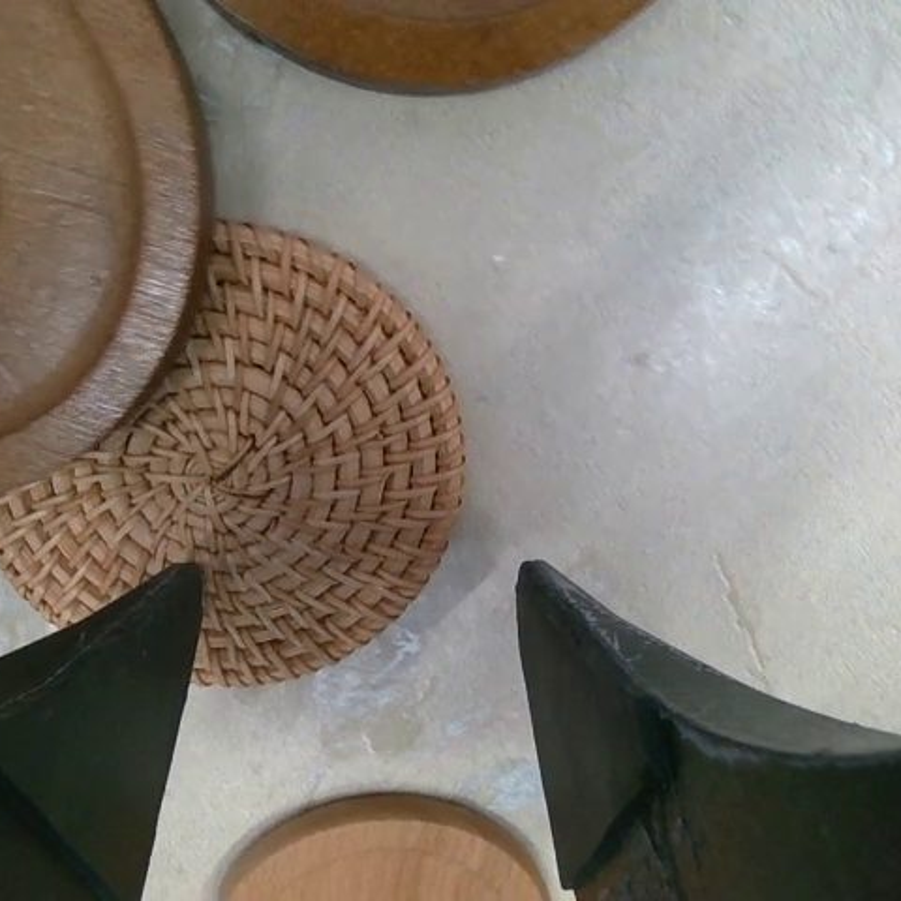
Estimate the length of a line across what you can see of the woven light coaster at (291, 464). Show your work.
Actual size ≈ 6.6 cm
Edges: (154, 399), (399, 613)
Size in the image = sqrt((399 - 154)^2 + (613 - 399)^2) = 325 px
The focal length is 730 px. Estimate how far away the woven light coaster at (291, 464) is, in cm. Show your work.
Depth = focal length * actual size / size in the image = 730 * 6.6 / 325 = 14.8 cm
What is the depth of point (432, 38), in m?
0.121
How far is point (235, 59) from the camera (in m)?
0.125
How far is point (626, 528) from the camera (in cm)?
16.1
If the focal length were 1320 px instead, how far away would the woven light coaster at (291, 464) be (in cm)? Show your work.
Depth = focal length * actual size / size in the image = 1320 * 6.6 / 325 = 26.8 cm
